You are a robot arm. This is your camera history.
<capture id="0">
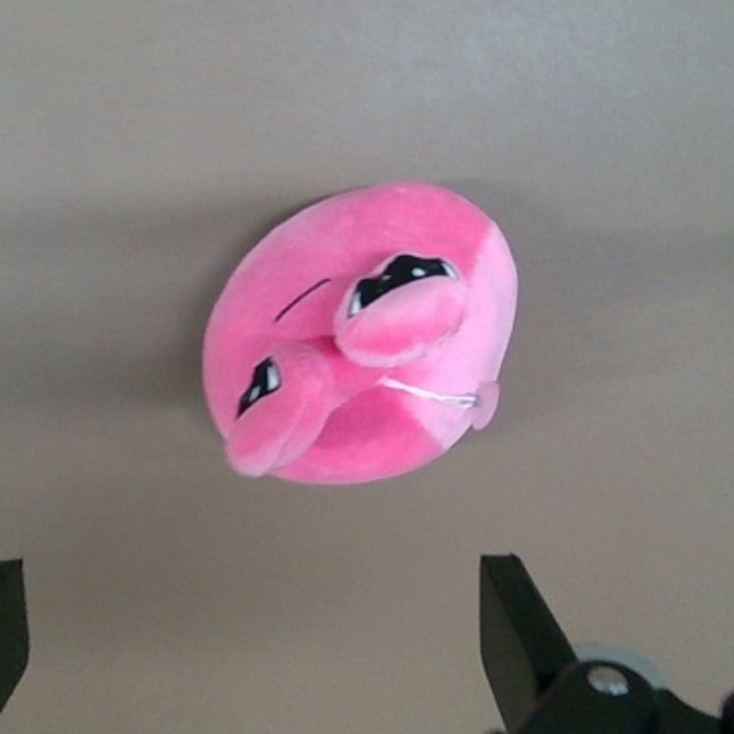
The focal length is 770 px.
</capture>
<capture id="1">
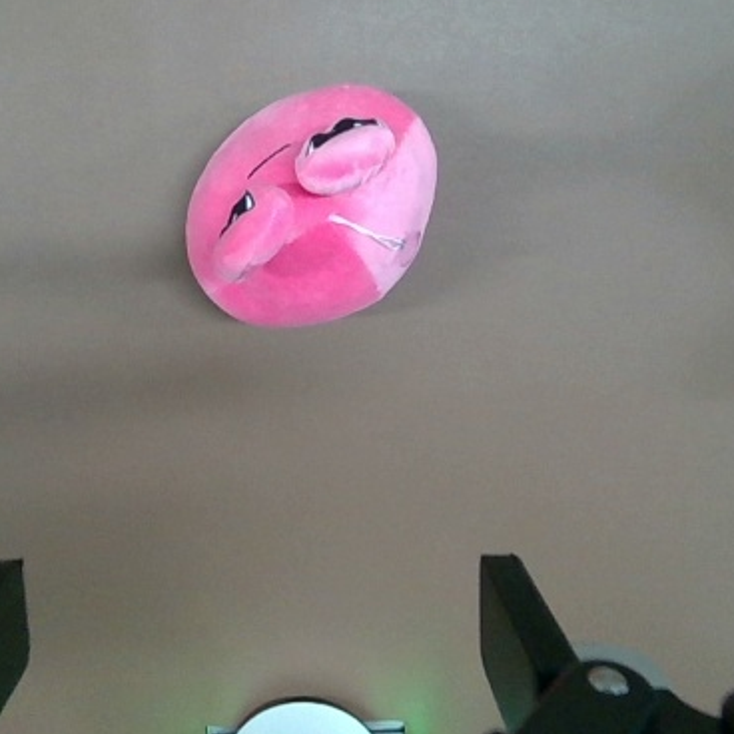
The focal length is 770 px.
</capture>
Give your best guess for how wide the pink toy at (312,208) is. It's about 17.0 cm across.
